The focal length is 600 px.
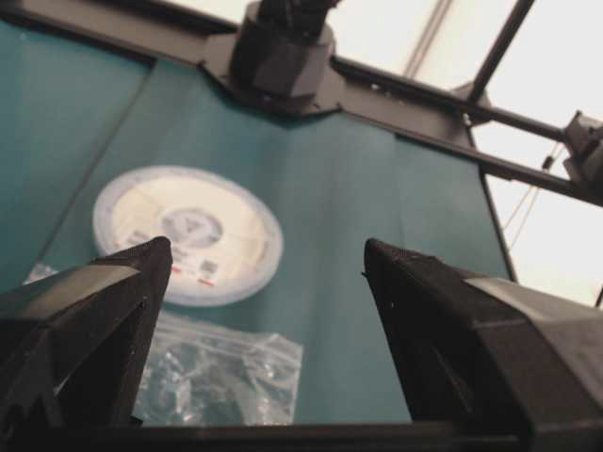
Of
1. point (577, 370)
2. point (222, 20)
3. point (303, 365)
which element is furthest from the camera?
point (222, 20)

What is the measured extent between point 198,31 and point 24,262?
0.503 m

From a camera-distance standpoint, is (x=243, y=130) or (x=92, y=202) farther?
(x=243, y=130)

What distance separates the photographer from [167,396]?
0.415 metres

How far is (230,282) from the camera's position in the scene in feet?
1.669

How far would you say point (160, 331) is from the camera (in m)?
0.454

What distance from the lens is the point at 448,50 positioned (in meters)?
1.337

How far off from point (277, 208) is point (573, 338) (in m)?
0.533

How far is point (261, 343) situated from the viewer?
0.476 metres

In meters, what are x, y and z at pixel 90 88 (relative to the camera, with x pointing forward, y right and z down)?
(0.680, -0.227, -0.152)

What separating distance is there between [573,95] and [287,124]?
880 millimetres

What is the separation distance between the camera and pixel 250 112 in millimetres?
734

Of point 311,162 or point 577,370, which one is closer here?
point 577,370

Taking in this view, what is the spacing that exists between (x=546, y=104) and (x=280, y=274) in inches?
40.99

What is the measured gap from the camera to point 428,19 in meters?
1.301

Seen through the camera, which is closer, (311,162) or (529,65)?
(311,162)

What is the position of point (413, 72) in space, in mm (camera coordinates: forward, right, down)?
(1374, 281, -342)

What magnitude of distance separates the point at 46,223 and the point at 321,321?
248 mm

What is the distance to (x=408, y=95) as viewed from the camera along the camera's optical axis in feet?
2.994

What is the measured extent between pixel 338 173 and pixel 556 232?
0.800 meters

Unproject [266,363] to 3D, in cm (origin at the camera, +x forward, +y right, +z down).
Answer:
(46.3, -1.9, 10.9)

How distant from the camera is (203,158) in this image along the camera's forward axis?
636 millimetres

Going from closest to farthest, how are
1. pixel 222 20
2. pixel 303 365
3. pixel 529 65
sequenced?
pixel 303 365, pixel 222 20, pixel 529 65
